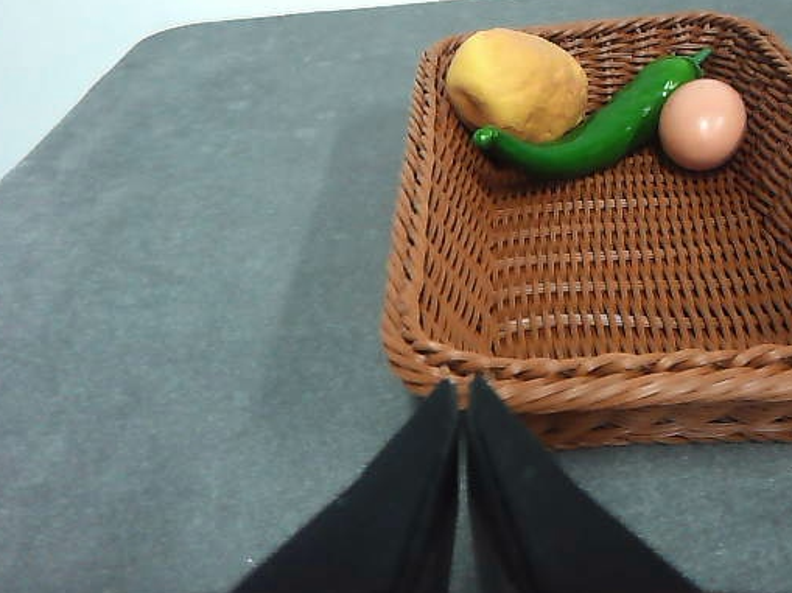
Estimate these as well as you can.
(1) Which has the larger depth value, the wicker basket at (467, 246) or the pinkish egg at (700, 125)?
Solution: The pinkish egg, by depth.
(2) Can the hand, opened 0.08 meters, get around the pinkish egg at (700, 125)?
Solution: yes
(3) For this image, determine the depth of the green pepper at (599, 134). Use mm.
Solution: Depth: 370 millimeters.
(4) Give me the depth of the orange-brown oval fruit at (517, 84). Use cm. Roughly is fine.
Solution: It's 35 centimeters away.
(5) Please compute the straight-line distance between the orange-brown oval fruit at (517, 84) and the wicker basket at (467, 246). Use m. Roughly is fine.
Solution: approx 0.09 meters
